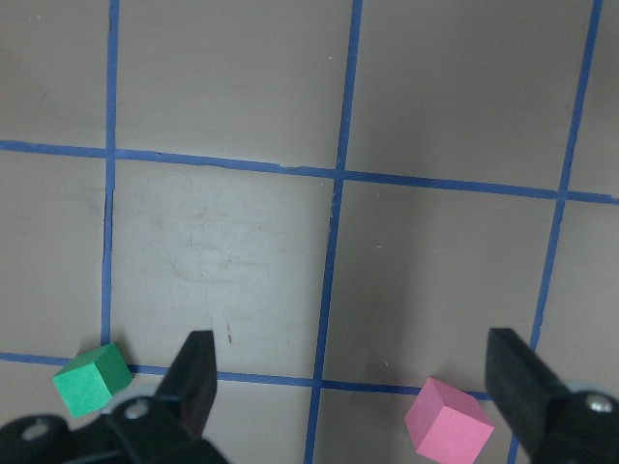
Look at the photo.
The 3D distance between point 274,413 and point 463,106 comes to 39.3 cm.
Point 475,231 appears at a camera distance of 48.5 cm.
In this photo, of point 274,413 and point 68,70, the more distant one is point 274,413.
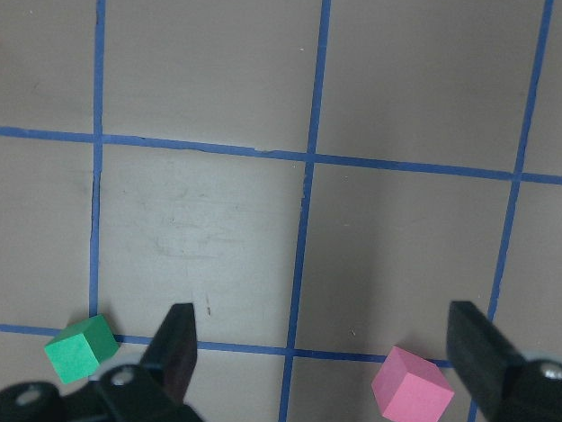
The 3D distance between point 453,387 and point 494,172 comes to 27.0 cm.
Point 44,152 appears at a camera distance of 46.7 cm.
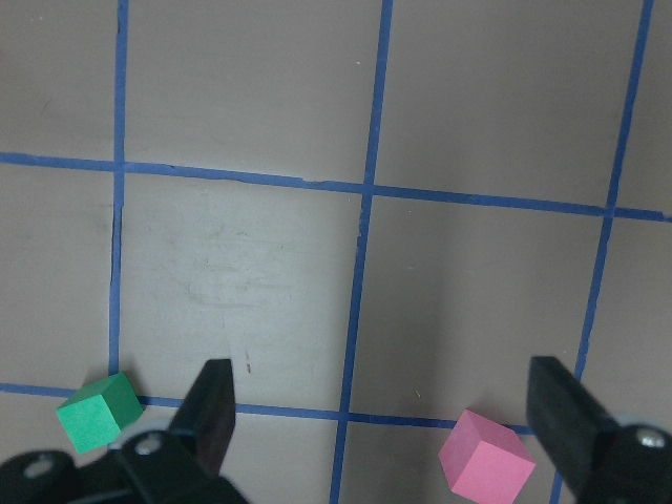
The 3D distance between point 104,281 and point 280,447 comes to 24.5 cm.
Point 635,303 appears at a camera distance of 49.8 cm.
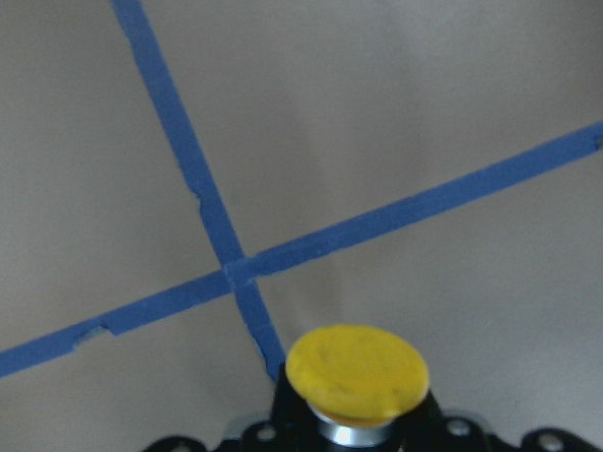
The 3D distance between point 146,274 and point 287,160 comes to 6.9 cm.
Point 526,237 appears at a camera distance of 17.5 cm.
